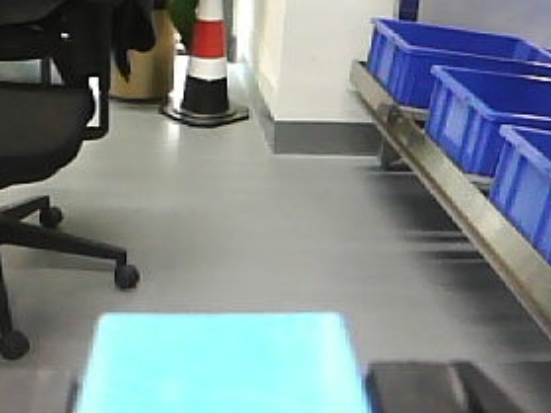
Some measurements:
What's the distance to pixel (95, 103) from the camera position? 2.12 metres
Give the 3D distance separating pixel (482, 263) and pixel (346, 232). 0.34 metres
Tell me the distance between the camera and pixel (482, 263). 2.42 metres
Need depth of pixel (241, 220) from the camera. 2.53 metres
distance from pixel (68, 384) to pixel (241, 220)? 2.43 metres
Quick one: pixel (289, 145) nearer the lens than pixel (68, 384)? No
So how far away from us is pixel (222, 176) in this picture? 2.77 metres
Depth of pixel (346, 232) from the viewer? 2.52 metres
